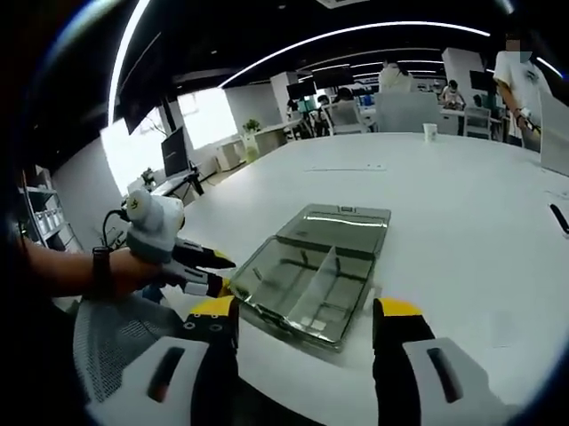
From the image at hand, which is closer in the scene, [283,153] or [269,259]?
[269,259]

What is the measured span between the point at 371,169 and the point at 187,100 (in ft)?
18.009

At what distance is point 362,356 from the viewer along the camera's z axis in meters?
0.145

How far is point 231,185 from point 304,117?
3.975 metres

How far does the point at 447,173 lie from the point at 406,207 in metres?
0.235

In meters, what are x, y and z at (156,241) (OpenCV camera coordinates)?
(-0.153, 0.029, 0.157)

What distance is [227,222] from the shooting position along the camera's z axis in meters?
0.480

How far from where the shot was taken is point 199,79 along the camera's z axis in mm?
3447

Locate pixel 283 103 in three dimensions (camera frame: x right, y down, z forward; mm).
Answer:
(-559, -3817, 5538)

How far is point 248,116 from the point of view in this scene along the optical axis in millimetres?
5228

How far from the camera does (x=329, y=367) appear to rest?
0.144 meters

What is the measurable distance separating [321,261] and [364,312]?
9.8cm

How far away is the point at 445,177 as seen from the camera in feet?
1.258

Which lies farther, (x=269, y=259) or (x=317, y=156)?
(x=317, y=156)

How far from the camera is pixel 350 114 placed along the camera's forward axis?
1.990 meters

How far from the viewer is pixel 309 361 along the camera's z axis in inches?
6.11

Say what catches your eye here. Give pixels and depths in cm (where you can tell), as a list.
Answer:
- grey mesh chair (116, 342)
- paper cup (429, 132): 63.8 cm
- clear grey plastic box (307, 282)

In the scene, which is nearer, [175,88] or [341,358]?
[341,358]
